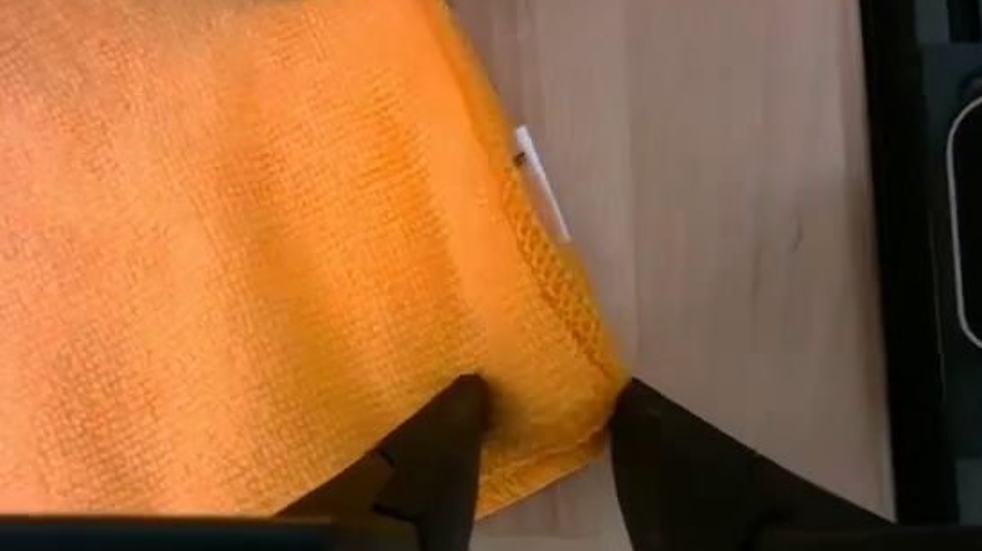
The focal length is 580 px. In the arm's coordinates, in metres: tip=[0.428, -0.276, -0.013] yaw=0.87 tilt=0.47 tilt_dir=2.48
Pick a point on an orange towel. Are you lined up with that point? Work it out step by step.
Orange towel: pixel (234, 248)
Where the gripper would land: (547, 410)
Error right in the picture ≈ -0.054 m
Error up in the picture ≈ 0.027 m
Picture right, in the arm's axes = (cos(yaw), sin(yaw)) = (cos(0.87), sin(0.87)) = (0.645, 0.764)
Picture up, in the arm's axes = (-sin(yaw), cos(yaw)) = (-0.764, 0.645)
Move = error right × picture right + error up × picture up = -0.054 × (0.645, 0.764) + 0.027 × (-0.764, 0.645) = (-0.055, -0.024) m
New position = tip + move = (0.428, -0.276) + (-0.055, -0.024) = (0.373, -0.300) m
Length of the move = √((-0.055)² + (-0.024)²) = 0.060 m
Lined up (within 0.02 m)? 0.060 ≥ 0.02, so no
